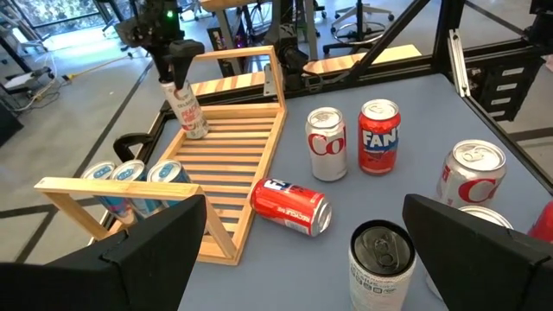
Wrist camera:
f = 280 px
Would the hand remain short of the red can at column 378, row 116 following a 27 inches forward move along its axis? Return a boolean. -> false
Relative to where the hand is now, is the silver can at column 475, row 168 left or right? -> right
Looking down from my wrist, is the red can at column 378, row 116 off to my left? Return a boolean. -> false
The blue-tabbed can at column 130, row 172 is on the left or the right of the end effector? -> left
Determine if the end effector, advanced 10 inches along its pointing direction, would still be short of the silver can at column 475, row 168. Return a boolean. -> false
